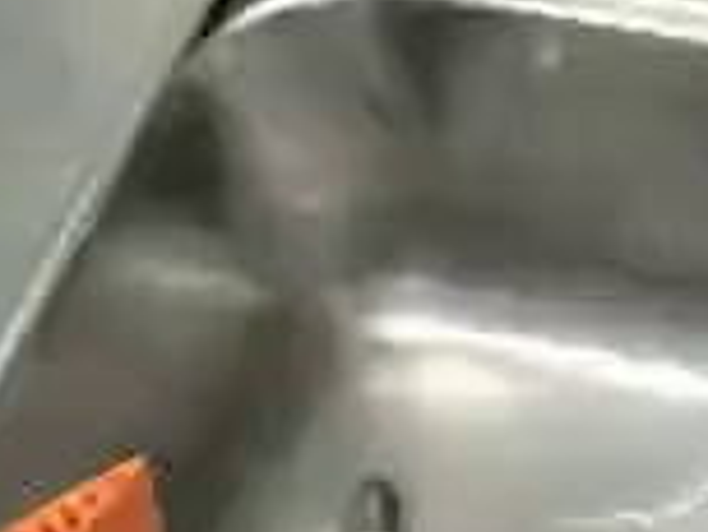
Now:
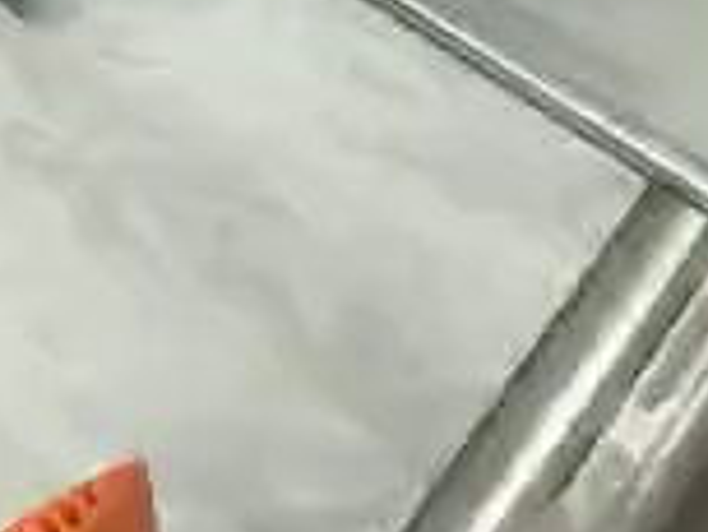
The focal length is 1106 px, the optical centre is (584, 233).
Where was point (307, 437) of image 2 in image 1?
out of view
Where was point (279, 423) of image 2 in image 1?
out of view
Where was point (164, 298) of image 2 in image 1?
out of view
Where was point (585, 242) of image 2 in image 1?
out of view
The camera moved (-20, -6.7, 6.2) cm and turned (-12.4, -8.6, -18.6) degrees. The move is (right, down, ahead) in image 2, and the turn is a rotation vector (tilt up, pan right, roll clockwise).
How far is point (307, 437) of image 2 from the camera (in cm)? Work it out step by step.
In image 1: out of view, so can't triangulate
Depth ~ 28.3 cm
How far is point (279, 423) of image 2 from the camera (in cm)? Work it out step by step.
In image 1: out of view, so can't triangulate
Depth ~ 28.5 cm
